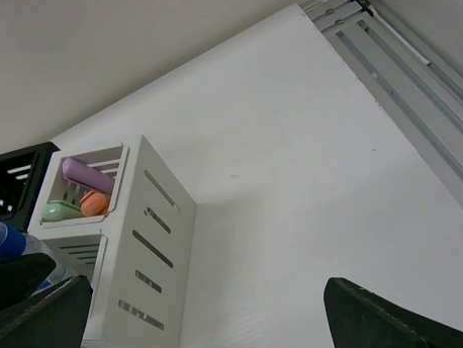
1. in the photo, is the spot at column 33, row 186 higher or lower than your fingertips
Higher
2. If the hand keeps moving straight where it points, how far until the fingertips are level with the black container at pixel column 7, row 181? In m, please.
~0.260 m
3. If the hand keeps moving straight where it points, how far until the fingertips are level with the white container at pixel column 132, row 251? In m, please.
~0.120 m
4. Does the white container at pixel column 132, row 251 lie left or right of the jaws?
Left
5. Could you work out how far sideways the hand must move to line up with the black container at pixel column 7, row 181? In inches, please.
Left 9.1 in
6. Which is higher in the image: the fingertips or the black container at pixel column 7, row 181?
The black container at pixel column 7, row 181
